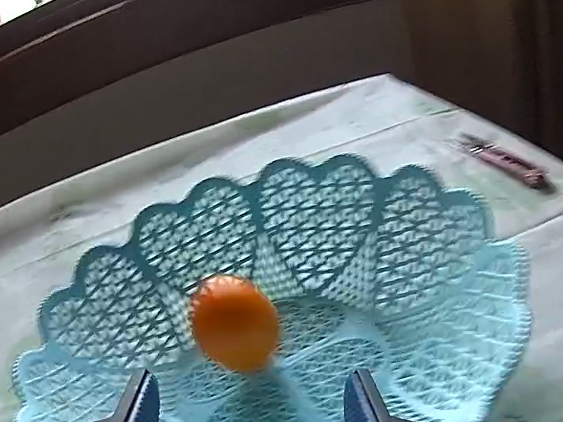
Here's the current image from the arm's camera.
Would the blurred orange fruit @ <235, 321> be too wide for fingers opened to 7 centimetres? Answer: no
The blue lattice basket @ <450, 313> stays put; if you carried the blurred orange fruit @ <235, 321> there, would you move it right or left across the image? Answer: right
